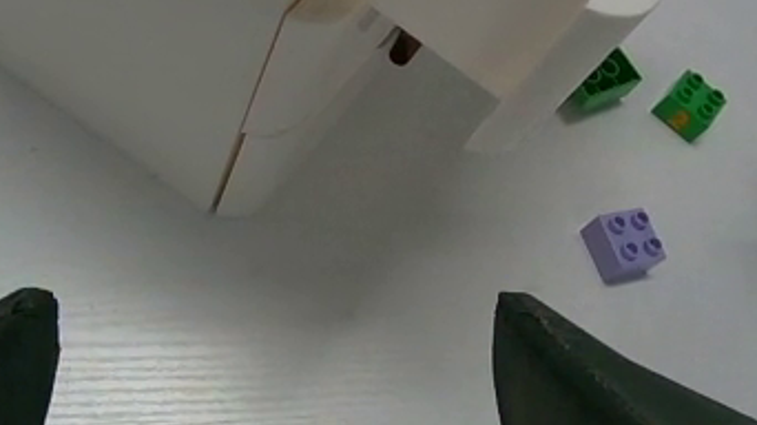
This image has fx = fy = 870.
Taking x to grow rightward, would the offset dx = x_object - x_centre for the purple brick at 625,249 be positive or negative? positive
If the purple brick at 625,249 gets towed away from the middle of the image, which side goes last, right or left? left
